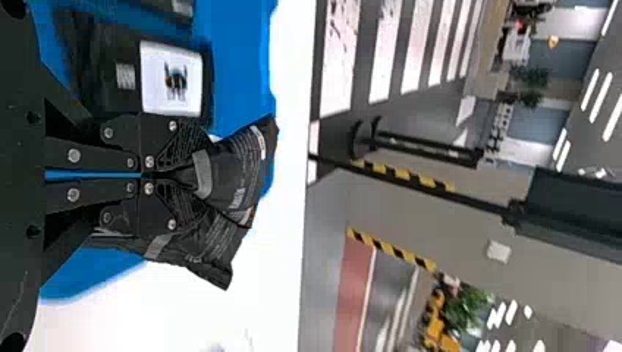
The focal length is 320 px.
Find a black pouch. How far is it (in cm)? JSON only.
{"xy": [137, 74], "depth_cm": 25.8}
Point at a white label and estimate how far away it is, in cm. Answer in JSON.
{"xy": [172, 65], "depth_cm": 28.3}
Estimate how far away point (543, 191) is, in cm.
135.1
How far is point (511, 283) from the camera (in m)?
2.188
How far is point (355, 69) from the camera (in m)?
2.235
